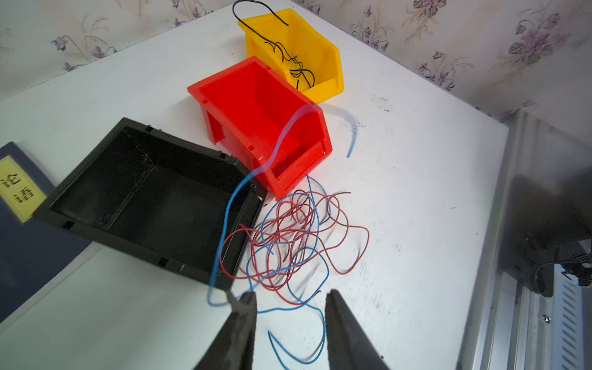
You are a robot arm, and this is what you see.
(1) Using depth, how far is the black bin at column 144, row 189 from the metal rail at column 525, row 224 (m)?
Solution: 0.585 meters
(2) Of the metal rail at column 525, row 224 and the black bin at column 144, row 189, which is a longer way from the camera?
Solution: The metal rail, I'd say.
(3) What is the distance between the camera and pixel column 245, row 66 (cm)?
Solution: The camera is 31.1 centimeters from pixel column 245, row 66.
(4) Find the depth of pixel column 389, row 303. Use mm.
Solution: Estimated at 263 millimeters.
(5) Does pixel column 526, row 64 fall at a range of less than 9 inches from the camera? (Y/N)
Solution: N
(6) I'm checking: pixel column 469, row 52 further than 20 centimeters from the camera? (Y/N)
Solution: Y
